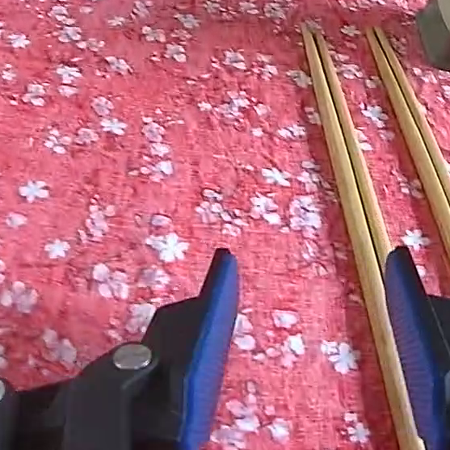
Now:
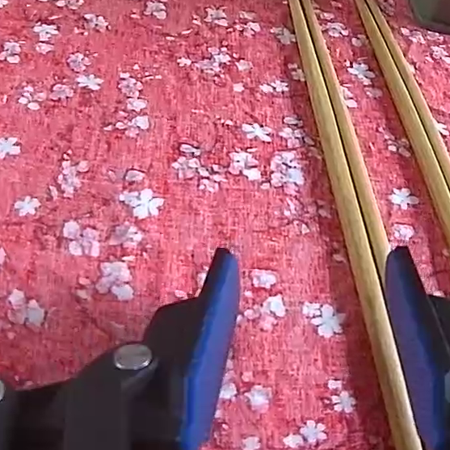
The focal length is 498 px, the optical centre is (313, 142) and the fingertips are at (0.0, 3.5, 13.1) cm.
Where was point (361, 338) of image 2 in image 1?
[375, 374]
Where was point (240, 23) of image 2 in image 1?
[257, 66]
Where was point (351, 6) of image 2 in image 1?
[365, 47]
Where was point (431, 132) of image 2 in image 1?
[442, 173]
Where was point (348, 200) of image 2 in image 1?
[363, 241]
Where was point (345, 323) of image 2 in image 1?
[361, 360]
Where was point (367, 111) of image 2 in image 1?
[380, 153]
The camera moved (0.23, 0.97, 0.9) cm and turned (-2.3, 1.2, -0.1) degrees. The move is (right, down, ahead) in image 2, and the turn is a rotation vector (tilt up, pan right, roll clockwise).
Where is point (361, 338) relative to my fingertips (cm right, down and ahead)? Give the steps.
Same point in image 1: (375, 374)
Lens distortion: too large to triangulate
Estimated depth ≈ 14.4 cm
Right of the camera ≈ 1.5 cm
Down from the camera ≈ 6.0 cm
From the fingertips = (right, down, depth) − fingertips = (1.5, 6.0, 14.4) − (0.0, 3.5, 13.1) = (1.5, 2.5, 1.3) cm
Would the fingertips close on that exact spot? no
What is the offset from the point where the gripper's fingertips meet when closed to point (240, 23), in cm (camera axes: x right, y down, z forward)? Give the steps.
Same point in image 1: (257, 66)
Lens distortion: too large to triangulate
Estimated depth ≈ 22.9 cm
Right of the camera = (x − centre x) × depth ÷ focal length = (240 − 313) × 22.9 ÷ 498 = -3.4 cm
Down from the camera = (y − centre y) × depth ÷ focal length = (23 − 142) × 22.9 ÷ 498 = -5.5 cm
From the fingertips = (right, down, depth) − fingertips = (-3.4, -5.5, 22.9) − (0.0, 3.5, 13.1) = (-3.4, -9.0, 9.8) cm
Would the fingertips close on that exact spot? no
